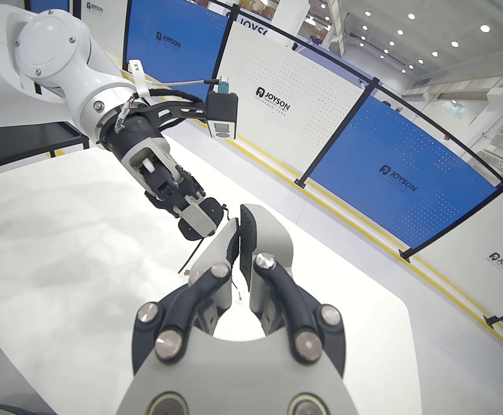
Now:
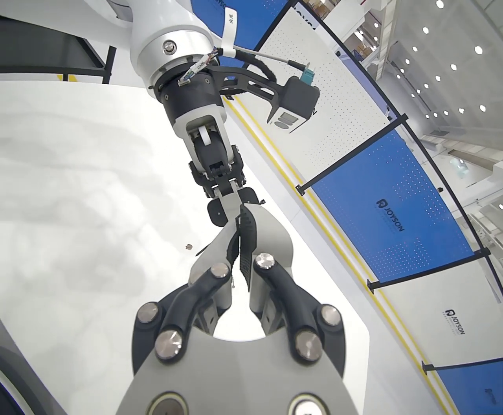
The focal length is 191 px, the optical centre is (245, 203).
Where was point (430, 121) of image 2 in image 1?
[408, 75]
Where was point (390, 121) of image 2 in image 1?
[363, 89]
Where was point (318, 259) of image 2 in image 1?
[341, 244]
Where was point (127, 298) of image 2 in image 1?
hidden
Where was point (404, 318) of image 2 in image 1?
[450, 277]
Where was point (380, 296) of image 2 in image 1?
[417, 262]
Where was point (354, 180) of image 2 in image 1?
[350, 156]
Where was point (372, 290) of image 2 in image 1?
[407, 259]
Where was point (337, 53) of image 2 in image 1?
[293, 46]
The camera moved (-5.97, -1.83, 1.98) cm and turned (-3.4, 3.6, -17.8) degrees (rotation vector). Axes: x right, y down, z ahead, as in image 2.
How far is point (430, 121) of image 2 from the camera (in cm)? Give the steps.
In image 1: (408, 75)
Lens distortion: too large to triangulate
Depth ≈ 403.2 cm
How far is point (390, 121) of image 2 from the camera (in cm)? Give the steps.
In image 1: (363, 89)
Lens distortion: too large to triangulate
Depth ≈ 148.8 cm
